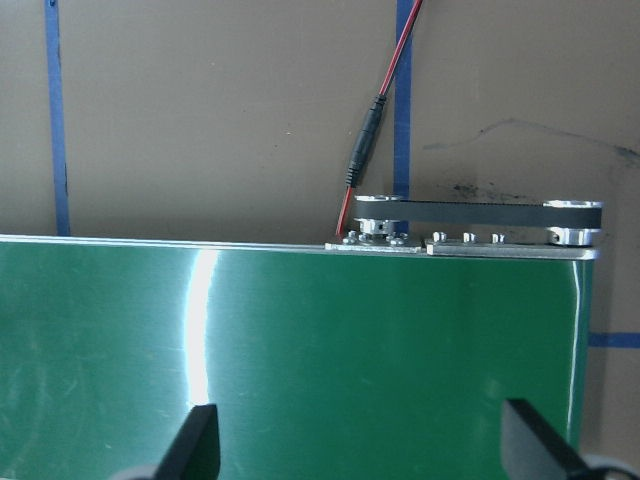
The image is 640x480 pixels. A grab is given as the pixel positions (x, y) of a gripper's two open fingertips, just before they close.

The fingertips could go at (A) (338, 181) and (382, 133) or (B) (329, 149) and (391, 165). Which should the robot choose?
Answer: B

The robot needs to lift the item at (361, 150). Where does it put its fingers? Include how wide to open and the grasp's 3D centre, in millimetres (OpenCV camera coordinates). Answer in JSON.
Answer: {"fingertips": [[337, 146], [384, 164]], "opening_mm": 32, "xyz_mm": [24, -54, 296]}

